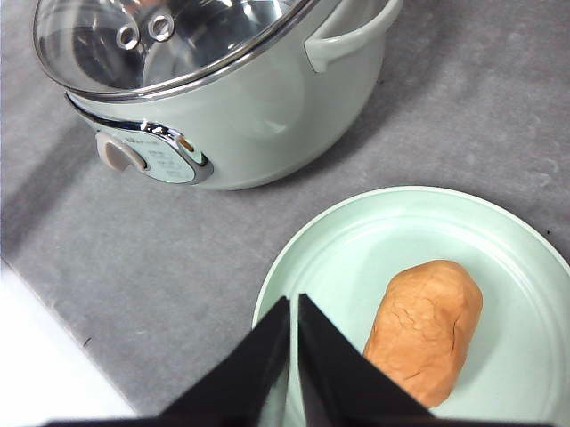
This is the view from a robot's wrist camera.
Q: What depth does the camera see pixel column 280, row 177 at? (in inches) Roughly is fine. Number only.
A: 12
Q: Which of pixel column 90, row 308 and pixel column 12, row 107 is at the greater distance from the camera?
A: pixel column 12, row 107
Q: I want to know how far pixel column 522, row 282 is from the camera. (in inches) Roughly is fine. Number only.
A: 10
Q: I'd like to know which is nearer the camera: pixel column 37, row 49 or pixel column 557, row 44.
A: pixel column 37, row 49
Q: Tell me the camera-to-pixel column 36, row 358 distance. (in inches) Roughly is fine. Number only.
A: 14
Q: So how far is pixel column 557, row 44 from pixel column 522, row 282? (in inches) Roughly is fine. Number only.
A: 8
